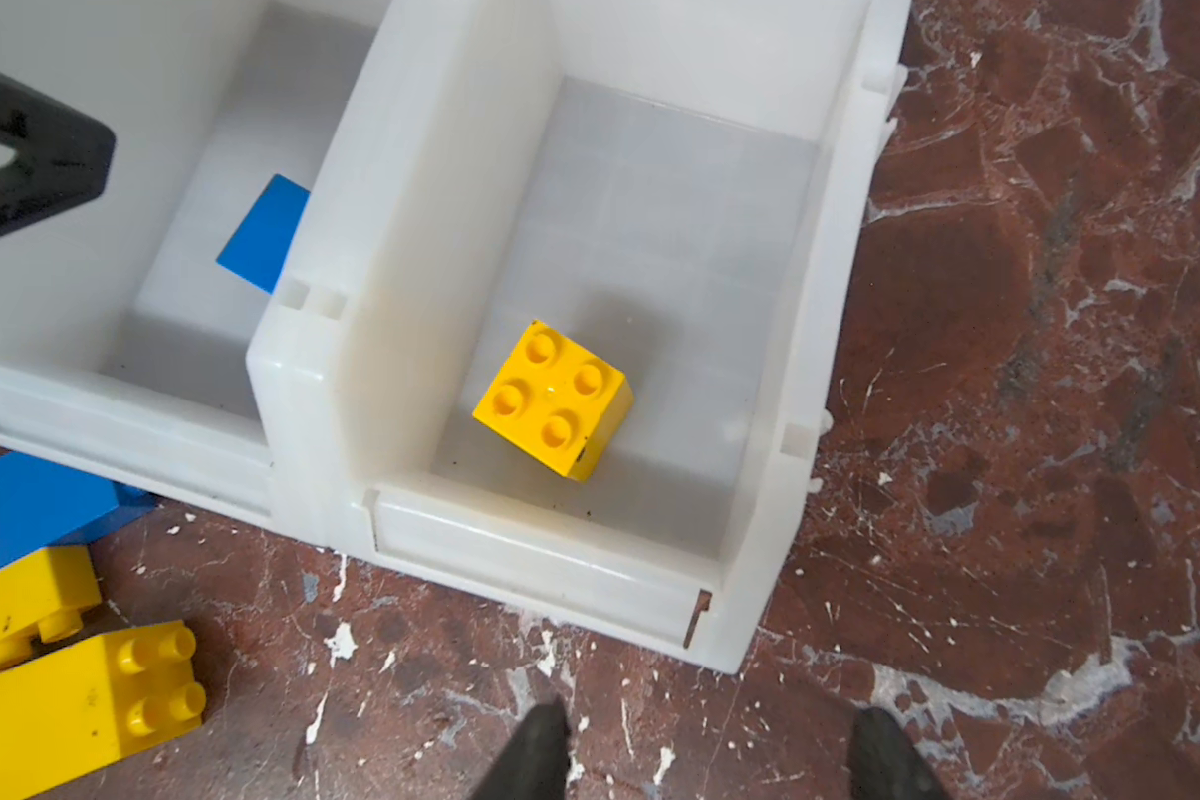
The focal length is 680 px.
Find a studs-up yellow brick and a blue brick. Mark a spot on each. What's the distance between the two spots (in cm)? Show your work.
Studs-up yellow brick: at (555, 403), depth ≈ 19.0 cm
Blue brick: at (255, 250), depth ≈ 20.9 cm
Difference across the image ≈ 10.6 cm
Depth difference = 20.9 - 19.0 = 1.9 cm
Total distance = √(difference across the image² + depth difference²) = √(10.6² + 1.9²) = 10.8 cm
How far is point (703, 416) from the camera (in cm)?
23.0
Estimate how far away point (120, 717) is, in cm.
18.5
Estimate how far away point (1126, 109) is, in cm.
26.0
